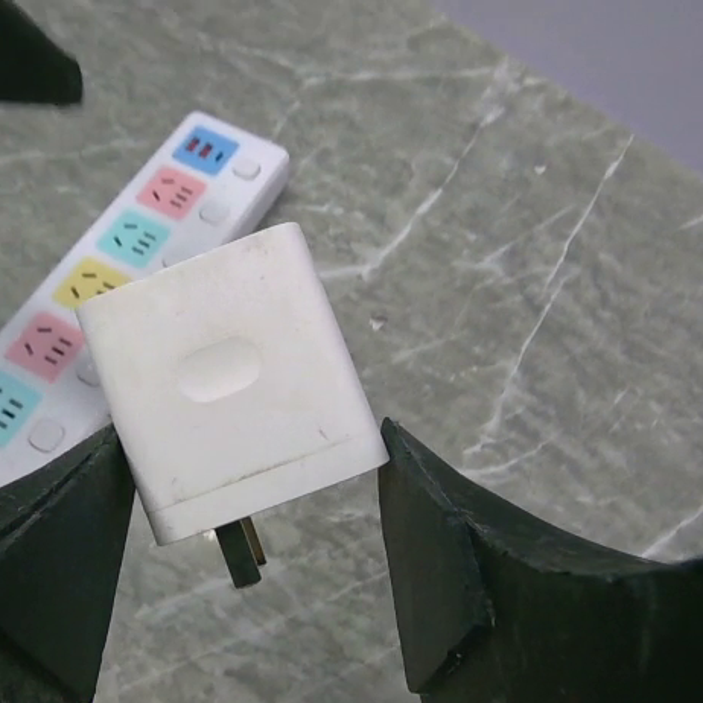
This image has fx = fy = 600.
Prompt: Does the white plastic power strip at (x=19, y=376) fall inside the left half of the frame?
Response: Yes.

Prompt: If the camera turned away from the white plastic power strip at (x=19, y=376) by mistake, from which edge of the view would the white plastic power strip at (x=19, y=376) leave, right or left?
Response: Left.

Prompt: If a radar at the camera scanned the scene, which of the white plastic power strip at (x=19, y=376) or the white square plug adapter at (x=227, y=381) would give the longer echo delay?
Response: The white plastic power strip.

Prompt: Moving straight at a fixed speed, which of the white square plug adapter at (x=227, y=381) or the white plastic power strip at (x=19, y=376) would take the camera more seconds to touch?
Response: The white plastic power strip.

